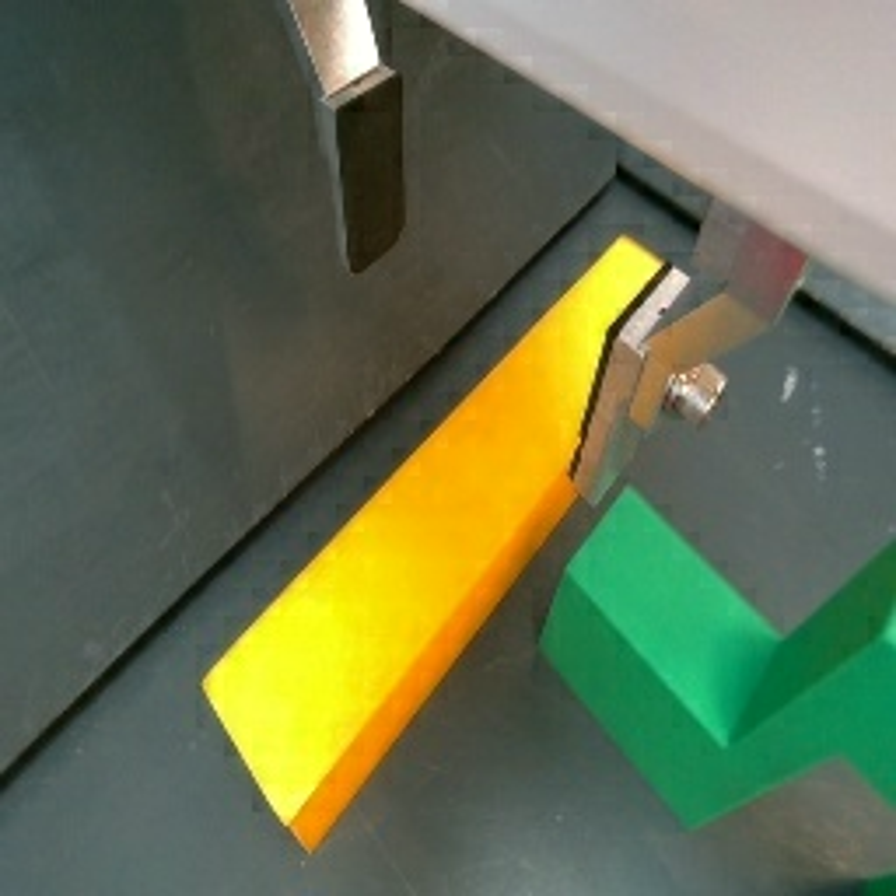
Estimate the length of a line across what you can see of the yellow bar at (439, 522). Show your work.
Real size ≈ 19.8 cm
Endpoints: (253, 772), (643, 250)
Size in pixels = √((643 − 253)² + (772 − 250)²) = 652 px
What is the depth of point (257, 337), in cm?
19.2
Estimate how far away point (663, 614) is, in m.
0.14
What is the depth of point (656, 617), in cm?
14.4
